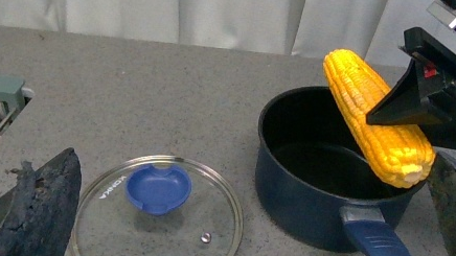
The separation between the fingertips and the pot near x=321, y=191 measures 10.9 inches.
Straight-line range from the fingertips to the corn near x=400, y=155: 9.3 inches.
The arm's lateral step to align the jaws with the lid near x=158, y=227 is 2.5 inches to the left.
The along-axis distance from the fingertips to the lid near x=158, y=227 works out to 8.3 inches.
